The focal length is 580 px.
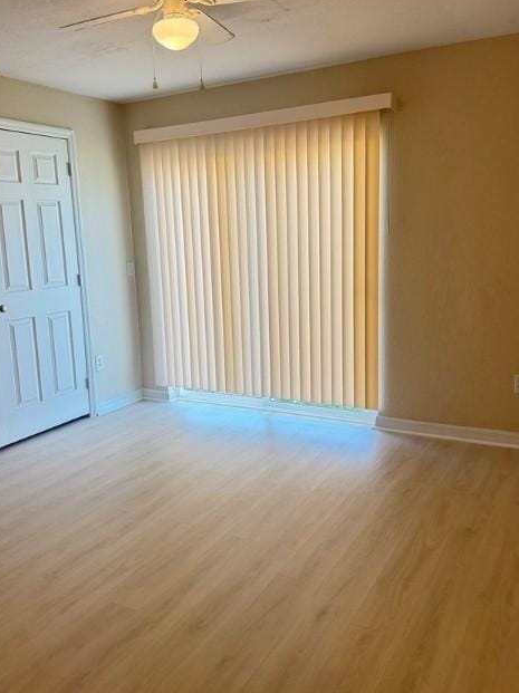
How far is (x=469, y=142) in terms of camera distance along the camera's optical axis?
353cm

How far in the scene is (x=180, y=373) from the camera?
4832 mm

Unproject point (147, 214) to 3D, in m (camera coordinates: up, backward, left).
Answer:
(1.08, -4.68, 0.92)

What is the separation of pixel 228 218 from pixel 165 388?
5.24ft

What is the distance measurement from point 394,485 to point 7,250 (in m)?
2.87

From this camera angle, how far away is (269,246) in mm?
4181

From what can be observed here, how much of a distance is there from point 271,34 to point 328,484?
2.50 meters

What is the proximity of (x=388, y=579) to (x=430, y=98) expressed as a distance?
2810 mm

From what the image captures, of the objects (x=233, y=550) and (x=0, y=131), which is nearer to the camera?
(x=233, y=550)

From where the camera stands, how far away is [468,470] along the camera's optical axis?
3390 millimetres

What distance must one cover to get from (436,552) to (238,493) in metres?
1.08

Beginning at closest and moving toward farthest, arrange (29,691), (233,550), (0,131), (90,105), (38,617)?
(29,691)
(38,617)
(233,550)
(0,131)
(90,105)

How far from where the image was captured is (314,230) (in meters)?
3.99

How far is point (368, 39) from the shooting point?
3.29m

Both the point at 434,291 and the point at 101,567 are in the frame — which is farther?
the point at 434,291

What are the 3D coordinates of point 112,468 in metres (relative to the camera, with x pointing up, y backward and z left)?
(-0.75, -3.59, 0.91)

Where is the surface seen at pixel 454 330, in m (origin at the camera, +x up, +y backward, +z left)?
(0.10, -3.76, -1.25)

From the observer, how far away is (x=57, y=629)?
2.13 m

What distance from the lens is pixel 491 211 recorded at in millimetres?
3530

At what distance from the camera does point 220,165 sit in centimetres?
424

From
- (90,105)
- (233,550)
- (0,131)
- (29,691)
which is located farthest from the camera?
(90,105)

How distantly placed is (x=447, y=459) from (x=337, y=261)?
1.45 metres

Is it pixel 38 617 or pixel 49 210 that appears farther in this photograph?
pixel 49 210
